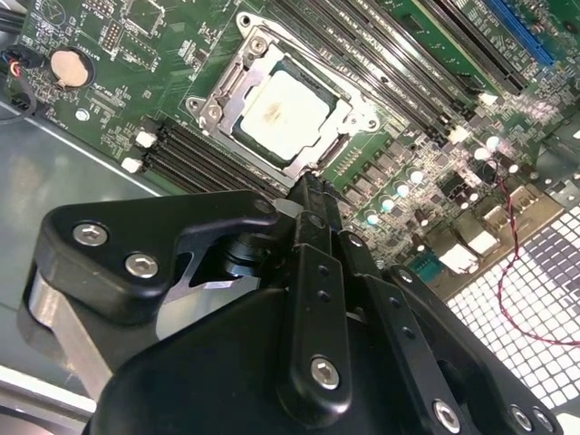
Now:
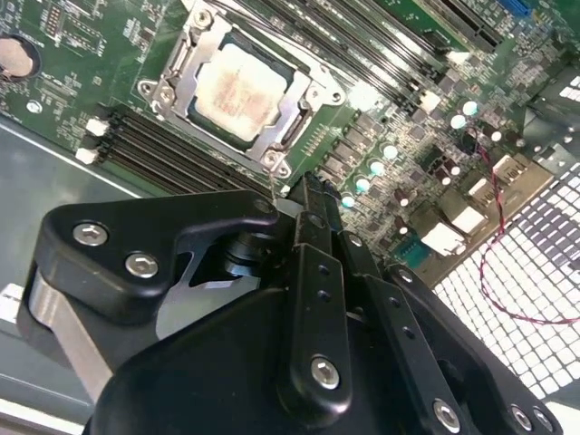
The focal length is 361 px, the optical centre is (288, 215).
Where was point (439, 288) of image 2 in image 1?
[451, 303]
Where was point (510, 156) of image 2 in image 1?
[524, 186]
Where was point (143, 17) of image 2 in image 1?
[199, 39]
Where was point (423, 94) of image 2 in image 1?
[453, 128]
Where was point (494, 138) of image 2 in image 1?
[511, 170]
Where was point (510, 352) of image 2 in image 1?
[522, 366]
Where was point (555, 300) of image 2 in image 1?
[565, 322]
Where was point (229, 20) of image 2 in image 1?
[282, 49]
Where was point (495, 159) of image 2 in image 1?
[510, 189]
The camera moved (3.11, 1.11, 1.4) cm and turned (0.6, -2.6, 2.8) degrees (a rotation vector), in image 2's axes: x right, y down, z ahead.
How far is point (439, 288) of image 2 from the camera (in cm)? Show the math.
Match in image 1: (451, 303)
Lens distortion: small
Corrected for the turn = (451, 303) rotated by (-0.6, 2.6, -2.8) degrees = (476, 300)
Disparity in x = 476 - 439 = 37 px
Pixels from centre = 476 - 288 = 188 px
Depth = (focal length * move right - pixels from centre * move ahead) / disparity = (361 * 3.11 - 188 * 1.4) / 37 = (1122.71 - 263.2) / 37 = 859.51 / 37 = 23.2 cm
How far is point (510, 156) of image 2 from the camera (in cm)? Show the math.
Match in image 1: (524, 186)
Lens distortion: small
Corrected for the turn = (524, 186) rotated by (-0.6, 2.6, -2.8) degrees = (546, 177)
Disparity in x = 546 - 510 = 36 px
Pixels from centre = 546 - 288 = 258 px
Depth = (focal length * move right - pixels from centre * move ahead) / disparity = (361 * 3.11 - 258 * 1.4) / 36 = (1122.71 - 361.2) / 36 = 761.51 / 36 = 21.2 cm
